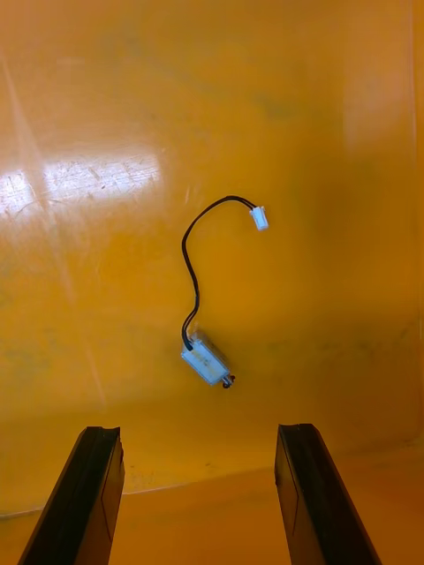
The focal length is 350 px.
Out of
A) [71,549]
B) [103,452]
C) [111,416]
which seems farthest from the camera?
[111,416]

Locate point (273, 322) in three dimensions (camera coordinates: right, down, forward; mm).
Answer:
(31, 22, 155)

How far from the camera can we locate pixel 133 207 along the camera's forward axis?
0.140 m

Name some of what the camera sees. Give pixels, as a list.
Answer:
- black cable [189,266]

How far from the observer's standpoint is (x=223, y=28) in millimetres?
125

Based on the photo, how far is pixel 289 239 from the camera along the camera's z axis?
146mm

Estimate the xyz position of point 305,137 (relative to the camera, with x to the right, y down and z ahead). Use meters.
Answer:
(0.040, -0.054, 0.135)

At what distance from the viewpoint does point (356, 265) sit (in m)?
0.149

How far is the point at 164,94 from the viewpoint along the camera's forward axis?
0.130m

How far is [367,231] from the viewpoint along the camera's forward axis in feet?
0.478

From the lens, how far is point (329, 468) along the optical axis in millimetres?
82

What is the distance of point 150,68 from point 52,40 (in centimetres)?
3.6

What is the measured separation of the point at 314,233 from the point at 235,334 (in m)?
0.056

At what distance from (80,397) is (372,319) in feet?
0.456

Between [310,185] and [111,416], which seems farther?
[111,416]

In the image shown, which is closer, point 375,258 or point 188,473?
point 375,258

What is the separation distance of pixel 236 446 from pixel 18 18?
20.0 centimetres

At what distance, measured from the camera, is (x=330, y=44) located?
5.02 inches
